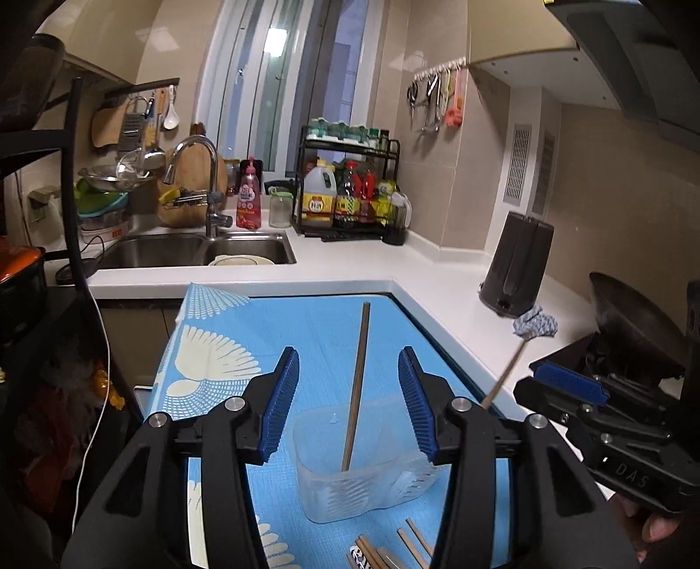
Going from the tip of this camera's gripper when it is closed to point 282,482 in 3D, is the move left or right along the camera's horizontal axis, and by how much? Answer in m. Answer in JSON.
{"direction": "left", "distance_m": 0.077}

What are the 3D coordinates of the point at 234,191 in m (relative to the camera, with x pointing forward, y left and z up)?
(0.971, 0.468, 0.377)

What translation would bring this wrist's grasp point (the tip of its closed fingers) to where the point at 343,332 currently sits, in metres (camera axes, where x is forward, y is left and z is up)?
(0.399, 0.014, -0.059)

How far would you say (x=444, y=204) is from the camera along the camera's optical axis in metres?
0.813

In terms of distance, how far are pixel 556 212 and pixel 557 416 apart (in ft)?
3.094

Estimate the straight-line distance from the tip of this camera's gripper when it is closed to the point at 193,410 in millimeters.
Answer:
304

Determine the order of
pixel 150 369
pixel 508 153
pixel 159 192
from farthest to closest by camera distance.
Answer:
pixel 159 192 > pixel 508 153 > pixel 150 369

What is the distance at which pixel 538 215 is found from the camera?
0.751 meters

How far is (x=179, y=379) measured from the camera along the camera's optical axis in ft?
1.078

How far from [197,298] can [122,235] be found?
2.210 feet

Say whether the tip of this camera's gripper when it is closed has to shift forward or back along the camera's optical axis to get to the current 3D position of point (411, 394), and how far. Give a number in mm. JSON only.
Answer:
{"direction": "back", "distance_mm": 33}

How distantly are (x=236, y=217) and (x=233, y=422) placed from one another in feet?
3.476

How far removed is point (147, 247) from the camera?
0.816 m

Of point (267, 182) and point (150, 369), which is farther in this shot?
point (267, 182)

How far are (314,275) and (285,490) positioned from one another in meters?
0.499

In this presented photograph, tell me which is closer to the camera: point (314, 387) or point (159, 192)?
point (314, 387)

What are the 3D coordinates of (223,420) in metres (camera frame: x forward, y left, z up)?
(0.068, 0.039, -0.041)

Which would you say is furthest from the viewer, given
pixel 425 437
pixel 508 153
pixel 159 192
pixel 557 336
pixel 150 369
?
pixel 159 192

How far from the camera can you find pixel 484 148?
73.5 cm

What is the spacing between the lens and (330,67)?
943 mm

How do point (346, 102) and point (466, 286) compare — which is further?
point (346, 102)

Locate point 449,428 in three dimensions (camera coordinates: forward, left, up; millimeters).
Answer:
(71, -30, -44)

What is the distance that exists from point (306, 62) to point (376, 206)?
30.36 inches

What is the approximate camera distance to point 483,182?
790 millimetres

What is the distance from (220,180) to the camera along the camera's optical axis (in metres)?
0.880

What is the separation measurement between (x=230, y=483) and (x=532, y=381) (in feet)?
0.497

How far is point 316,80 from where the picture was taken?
95.9cm
